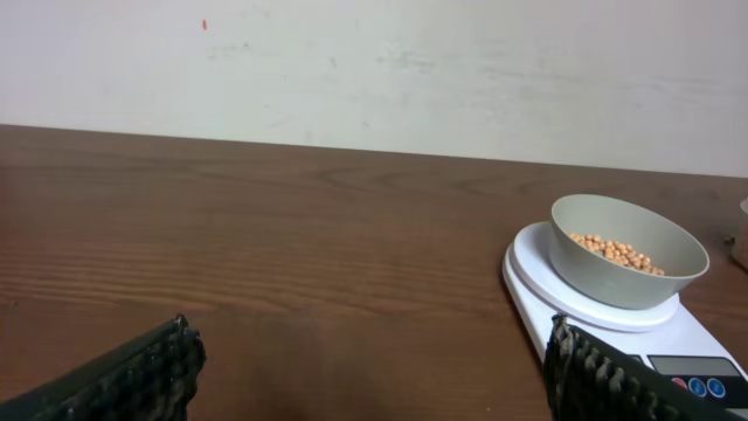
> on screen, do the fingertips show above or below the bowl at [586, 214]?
below
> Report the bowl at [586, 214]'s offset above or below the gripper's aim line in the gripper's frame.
0.09 m down
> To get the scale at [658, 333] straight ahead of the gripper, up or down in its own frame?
down
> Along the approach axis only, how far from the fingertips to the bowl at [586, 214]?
0.26 m
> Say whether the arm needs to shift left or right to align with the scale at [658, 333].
right
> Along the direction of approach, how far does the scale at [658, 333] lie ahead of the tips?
0.16 m
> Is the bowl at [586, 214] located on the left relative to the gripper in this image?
nope
